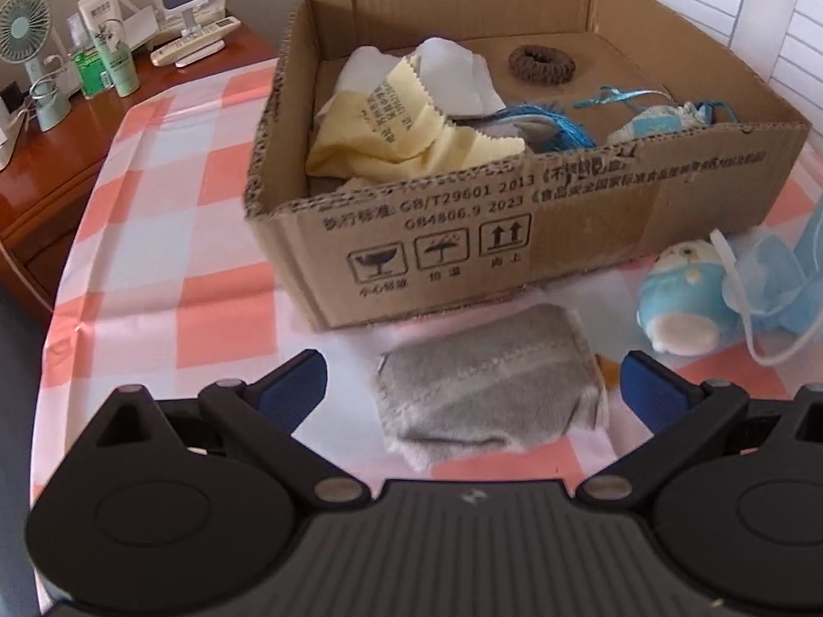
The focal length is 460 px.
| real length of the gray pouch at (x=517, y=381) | 3 in |
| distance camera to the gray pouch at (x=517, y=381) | 6 in |
